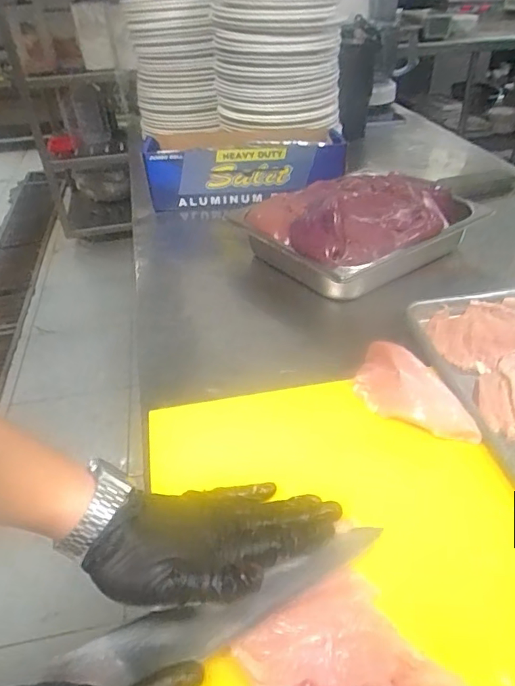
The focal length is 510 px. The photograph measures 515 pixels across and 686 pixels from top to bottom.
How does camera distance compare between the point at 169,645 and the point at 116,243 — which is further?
the point at 116,243

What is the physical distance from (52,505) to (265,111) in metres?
0.955

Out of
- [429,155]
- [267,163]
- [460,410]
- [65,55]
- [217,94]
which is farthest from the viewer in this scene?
[65,55]

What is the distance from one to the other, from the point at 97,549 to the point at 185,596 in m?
0.063

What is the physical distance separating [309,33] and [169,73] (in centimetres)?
35.4

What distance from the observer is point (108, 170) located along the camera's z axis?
2601mm

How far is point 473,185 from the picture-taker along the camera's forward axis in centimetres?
102.0

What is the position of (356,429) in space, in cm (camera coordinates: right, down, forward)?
(9.9, 8.7, 50.8)

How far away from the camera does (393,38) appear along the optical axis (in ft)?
5.379

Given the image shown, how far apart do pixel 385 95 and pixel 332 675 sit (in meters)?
1.706

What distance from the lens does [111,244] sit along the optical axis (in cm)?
262.4

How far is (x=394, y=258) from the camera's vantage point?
26.21 inches

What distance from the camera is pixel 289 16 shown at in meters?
0.935

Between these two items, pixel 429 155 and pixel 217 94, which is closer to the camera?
pixel 217 94

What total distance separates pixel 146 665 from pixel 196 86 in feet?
3.769

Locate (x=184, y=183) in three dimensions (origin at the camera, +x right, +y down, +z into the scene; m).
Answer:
(-0.134, -0.292, 0.935)

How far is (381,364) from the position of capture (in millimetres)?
527

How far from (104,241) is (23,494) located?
2488 mm

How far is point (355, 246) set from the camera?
0.695 meters

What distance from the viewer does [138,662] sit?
12.42 inches

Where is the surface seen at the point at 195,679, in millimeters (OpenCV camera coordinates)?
(-38, 204, 308)

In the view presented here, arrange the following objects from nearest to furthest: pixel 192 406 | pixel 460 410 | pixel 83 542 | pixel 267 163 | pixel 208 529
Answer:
1. pixel 83 542
2. pixel 208 529
3. pixel 460 410
4. pixel 192 406
5. pixel 267 163

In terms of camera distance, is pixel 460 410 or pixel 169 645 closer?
pixel 169 645
